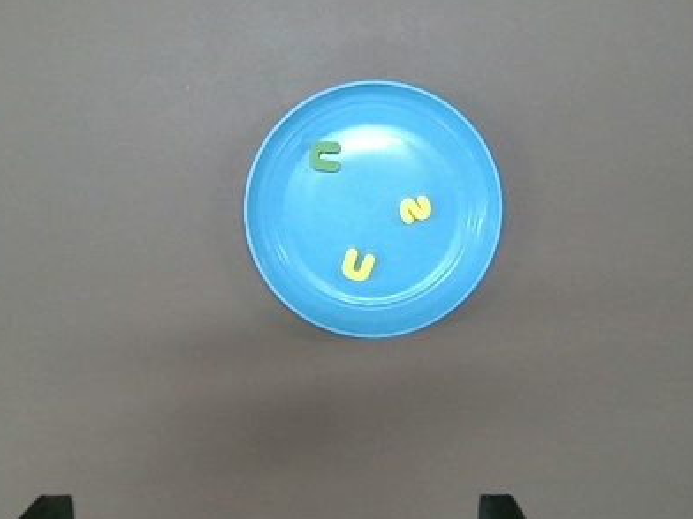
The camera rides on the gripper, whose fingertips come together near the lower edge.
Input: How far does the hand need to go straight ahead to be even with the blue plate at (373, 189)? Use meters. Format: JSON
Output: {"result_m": 0.384}
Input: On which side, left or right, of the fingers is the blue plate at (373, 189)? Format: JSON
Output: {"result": "right"}
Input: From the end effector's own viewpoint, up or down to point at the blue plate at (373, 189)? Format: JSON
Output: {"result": "up"}
